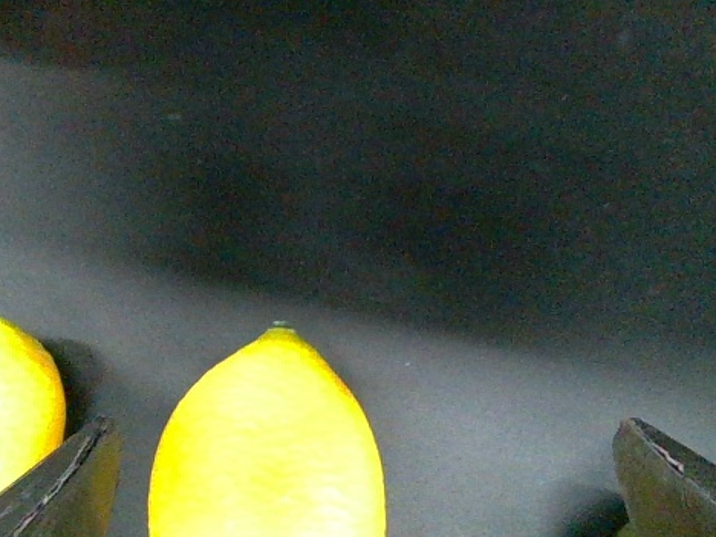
Of the surface at <25, 415> and the surface at <494, 502>, the one with the larger depth is the surface at <494, 502>.
Seen from the camera, the surface at <69, 103> lies at a depth of 217 millimetres.
In this image, the depth of the surface at <294, 289> is roughly 211 millimetres.
The surface at <367, 523> is at a depth of 158 millimetres.
The distance from the camera to the surface at <361, 257> is 215 millimetres.
The camera sees the surface at <72, 202> at a depth of 212 millimetres.
